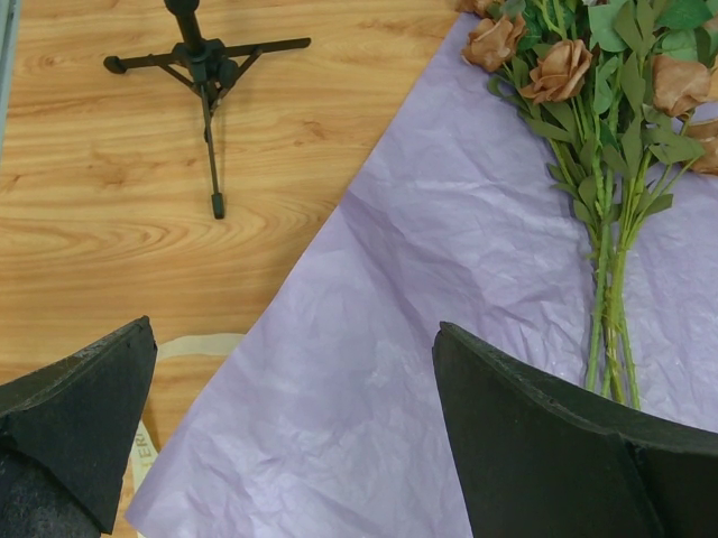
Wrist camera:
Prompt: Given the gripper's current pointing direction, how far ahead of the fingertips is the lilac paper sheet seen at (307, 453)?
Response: ~0.024 m

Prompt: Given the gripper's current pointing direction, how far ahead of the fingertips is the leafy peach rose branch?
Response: ~0.271 m

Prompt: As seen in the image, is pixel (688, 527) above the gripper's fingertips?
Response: no

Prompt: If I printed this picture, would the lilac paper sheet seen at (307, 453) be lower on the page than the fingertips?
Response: yes

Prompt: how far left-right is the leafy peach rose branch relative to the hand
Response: 0.232 m right

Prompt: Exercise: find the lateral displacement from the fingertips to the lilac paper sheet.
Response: 0.008 m right

